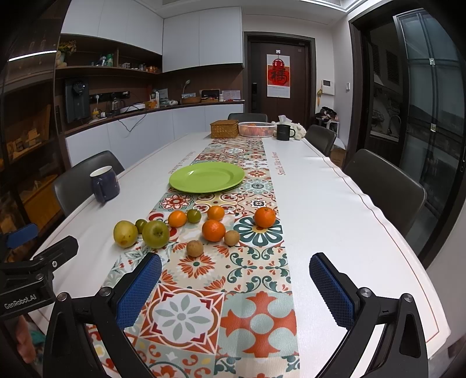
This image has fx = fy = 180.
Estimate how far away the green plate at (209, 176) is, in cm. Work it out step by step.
Real span ~ 21.4 cm
Edge pixels: (169, 180), (244, 174)
Apparent span = sqrt((244 - 169)**2 + (180 - 174)**2) = 75 px
Depth = focal length * real span / apparent span = 180 * 21.4 / 75 = 51.4 cm
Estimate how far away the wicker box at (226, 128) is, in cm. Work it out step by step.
Real span ~ 16.9 cm
Edge pixels: (210, 129), (238, 128)
Apparent span = sqrt((238 - 210)**2 + (129 - 128)**2) = 28 px
Depth = focal length * real span / apparent span = 180 * 16.9 / 28 = 108.6 cm
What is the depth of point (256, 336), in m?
0.16
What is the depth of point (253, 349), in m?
0.15
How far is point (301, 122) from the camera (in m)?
2.30
